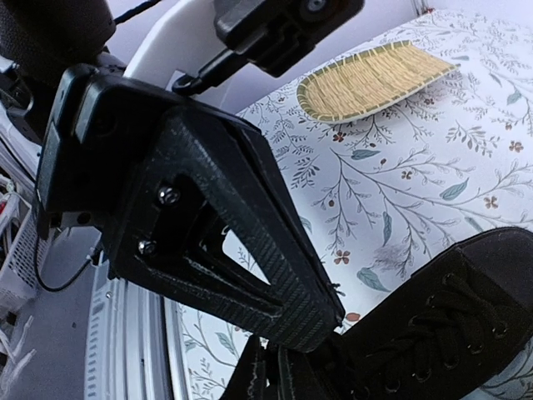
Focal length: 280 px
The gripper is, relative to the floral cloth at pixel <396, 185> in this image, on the left.
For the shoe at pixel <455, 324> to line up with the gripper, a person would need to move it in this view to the left.
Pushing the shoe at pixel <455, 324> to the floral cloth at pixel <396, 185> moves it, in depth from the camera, farther
